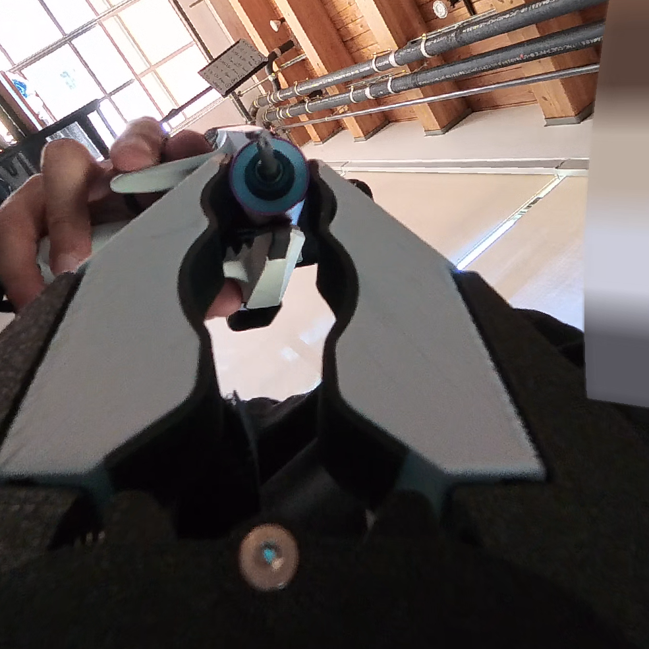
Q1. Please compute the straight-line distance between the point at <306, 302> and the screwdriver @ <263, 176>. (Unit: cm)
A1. 322.4 centimeters

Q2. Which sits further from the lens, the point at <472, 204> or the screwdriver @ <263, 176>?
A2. the point at <472, 204>

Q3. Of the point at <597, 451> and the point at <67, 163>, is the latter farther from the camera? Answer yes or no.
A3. yes

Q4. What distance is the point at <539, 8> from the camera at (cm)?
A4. 236.0 centimeters

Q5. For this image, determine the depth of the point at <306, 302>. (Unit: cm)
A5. 334.4 centimeters

